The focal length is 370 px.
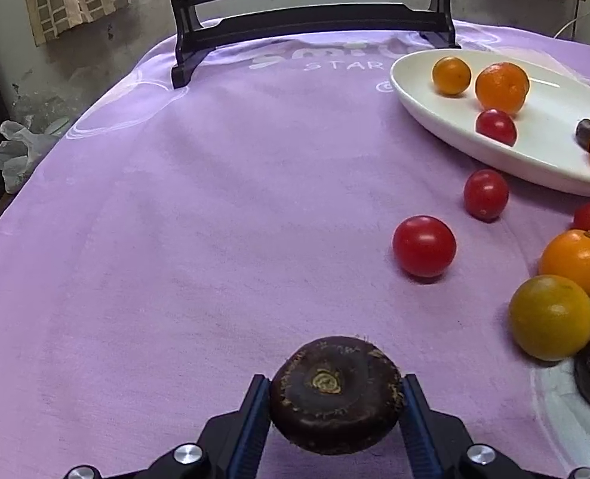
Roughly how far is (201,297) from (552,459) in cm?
18.0

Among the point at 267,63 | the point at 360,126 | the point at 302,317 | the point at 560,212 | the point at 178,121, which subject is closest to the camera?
the point at 302,317

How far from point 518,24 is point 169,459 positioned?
1306mm

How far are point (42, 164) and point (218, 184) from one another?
229 millimetres

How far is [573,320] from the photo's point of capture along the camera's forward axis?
116mm

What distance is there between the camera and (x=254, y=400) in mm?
101

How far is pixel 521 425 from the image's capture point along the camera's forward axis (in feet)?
0.374

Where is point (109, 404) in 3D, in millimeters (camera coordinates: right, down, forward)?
(-91, 74, 146)

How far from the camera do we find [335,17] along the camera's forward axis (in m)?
0.428

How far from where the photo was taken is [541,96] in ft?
1.000

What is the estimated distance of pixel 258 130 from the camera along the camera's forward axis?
290mm

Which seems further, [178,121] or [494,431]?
[178,121]

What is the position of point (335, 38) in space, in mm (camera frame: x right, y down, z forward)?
(49, -287, 463)

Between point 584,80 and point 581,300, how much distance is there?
16.78 inches

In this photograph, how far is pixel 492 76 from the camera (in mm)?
256

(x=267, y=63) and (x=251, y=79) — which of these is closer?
(x=251, y=79)

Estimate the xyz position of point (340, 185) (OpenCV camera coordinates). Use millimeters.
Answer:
(28, -35, 230)

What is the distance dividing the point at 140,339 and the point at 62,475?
82mm

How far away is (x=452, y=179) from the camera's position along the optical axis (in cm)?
22.5

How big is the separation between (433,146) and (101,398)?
0.265 m

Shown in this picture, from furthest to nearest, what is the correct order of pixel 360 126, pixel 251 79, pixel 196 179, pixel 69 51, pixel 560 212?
pixel 69 51 > pixel 251 79 > pixel 360 126 > pixel 196 179 > pixel 560 212

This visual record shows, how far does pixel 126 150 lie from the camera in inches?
11.76

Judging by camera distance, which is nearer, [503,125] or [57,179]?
[503,125]
